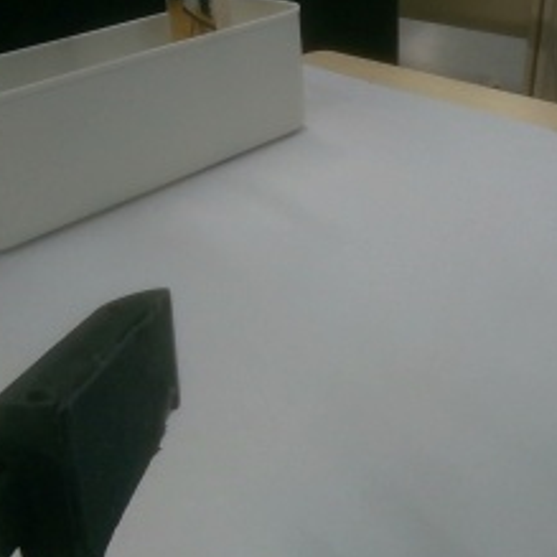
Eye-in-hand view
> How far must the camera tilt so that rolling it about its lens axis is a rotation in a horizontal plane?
53 deg
